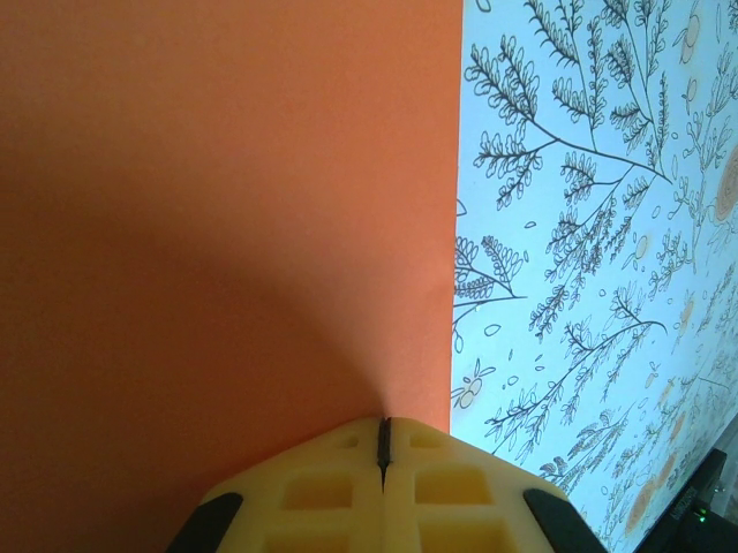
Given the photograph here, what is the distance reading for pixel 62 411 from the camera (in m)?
0.06

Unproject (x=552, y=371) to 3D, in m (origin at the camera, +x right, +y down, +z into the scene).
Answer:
(0.057, 0.030, 0.142)

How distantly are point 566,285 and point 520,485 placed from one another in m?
0.08

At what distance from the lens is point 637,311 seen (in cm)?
17.6

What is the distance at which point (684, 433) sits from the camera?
309 mm

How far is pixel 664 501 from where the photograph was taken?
334 millimetres

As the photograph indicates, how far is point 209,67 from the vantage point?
0.189 ft

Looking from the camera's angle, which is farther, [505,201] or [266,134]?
[505,201]

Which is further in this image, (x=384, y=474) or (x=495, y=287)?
(x=495, y=287)

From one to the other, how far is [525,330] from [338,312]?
0.07 m

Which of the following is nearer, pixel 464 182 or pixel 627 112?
pixel 464 182

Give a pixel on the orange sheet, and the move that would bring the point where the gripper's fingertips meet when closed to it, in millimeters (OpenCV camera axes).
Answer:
(231,207), offset (-22, -44, -30)

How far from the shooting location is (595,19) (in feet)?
0.34

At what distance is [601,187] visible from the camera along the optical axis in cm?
12.8

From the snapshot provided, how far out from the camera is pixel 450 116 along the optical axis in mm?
83

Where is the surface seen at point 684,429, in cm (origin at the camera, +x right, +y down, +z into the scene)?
(21.4, 10.4, 30.5)

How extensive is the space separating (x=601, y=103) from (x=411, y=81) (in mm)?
67

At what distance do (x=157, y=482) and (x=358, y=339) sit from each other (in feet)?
0.13
